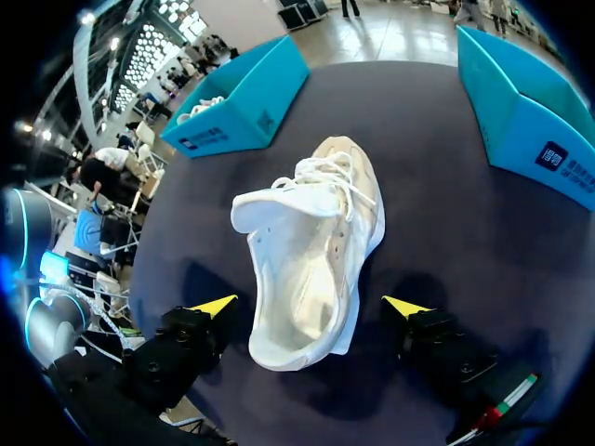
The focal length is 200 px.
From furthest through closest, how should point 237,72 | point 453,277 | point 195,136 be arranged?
point 237,72 → point 195,136 → point 453,277

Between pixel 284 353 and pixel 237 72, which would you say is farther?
pixel 237 72

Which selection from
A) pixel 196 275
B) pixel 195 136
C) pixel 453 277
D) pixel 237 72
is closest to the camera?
pixel 453 277

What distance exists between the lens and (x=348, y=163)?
19.5 cm

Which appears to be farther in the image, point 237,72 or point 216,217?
point 237,72

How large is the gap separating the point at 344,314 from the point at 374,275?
8.9 centimetres

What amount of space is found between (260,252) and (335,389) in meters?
0.209

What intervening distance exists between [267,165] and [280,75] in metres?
0.224

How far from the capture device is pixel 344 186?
0.570 ft

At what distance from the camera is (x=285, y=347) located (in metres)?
0.147

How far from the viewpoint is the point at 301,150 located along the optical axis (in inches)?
13.24

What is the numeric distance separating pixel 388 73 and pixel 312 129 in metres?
0.244

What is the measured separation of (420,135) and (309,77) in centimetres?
36.1

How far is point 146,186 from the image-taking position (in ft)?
4.950

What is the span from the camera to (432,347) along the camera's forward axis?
0.054 meters

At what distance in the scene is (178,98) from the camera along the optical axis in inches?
151.45

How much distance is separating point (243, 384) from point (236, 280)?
19.1 centimetres

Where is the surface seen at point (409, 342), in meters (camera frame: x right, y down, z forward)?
(0.045, 0.052, 0.070)

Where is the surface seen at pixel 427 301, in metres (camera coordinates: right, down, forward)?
(0.138, 0.087, 0.191)

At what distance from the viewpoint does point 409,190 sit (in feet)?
0.786

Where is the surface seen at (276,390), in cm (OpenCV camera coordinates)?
(-5.2, 24.8, 22.0)

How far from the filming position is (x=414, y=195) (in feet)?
0.770

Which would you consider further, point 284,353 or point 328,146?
point 328,146
